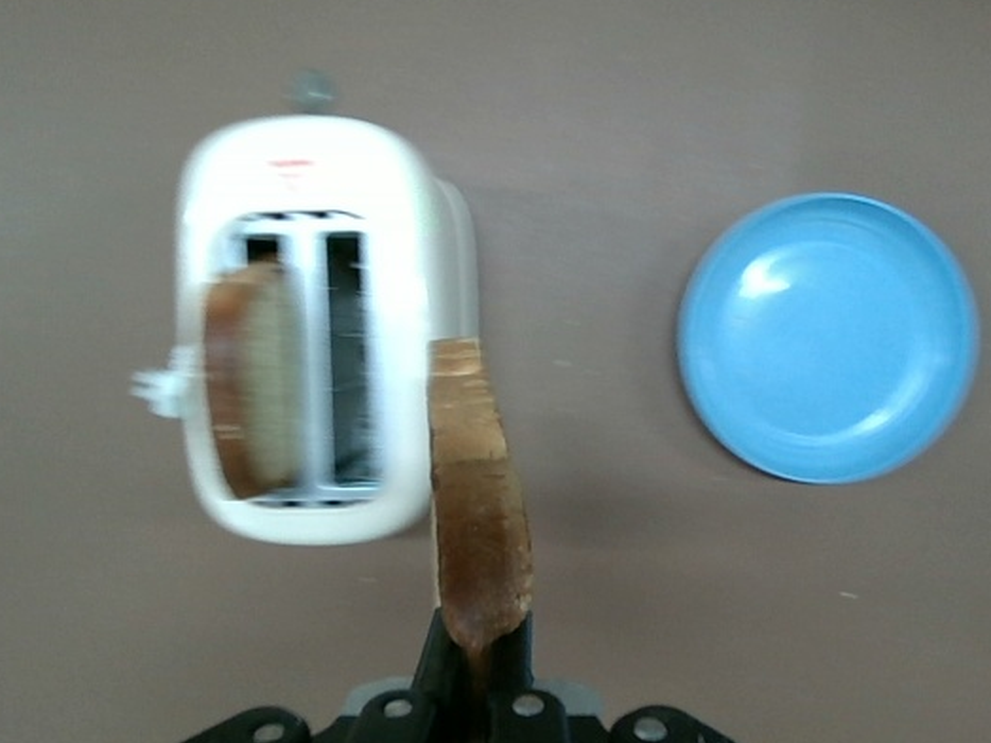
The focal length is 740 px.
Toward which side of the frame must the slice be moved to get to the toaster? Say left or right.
Left.
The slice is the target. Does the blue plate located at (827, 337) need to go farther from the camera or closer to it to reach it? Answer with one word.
Closer.
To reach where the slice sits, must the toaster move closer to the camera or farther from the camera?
Closer.
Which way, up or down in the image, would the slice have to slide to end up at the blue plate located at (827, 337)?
Up.
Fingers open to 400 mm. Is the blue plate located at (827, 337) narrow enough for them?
Yep.
